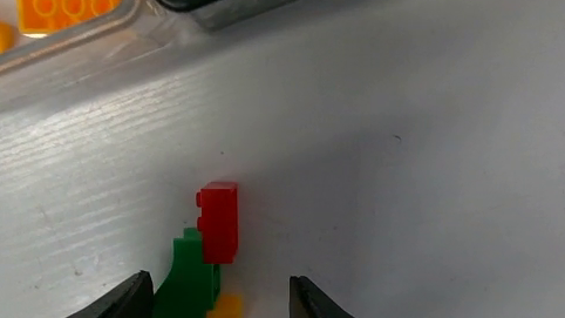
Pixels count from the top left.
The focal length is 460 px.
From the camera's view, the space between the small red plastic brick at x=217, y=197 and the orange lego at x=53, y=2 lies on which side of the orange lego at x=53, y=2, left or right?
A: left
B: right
B
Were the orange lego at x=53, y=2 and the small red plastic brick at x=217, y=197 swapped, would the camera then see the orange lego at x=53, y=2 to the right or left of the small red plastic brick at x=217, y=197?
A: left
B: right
B
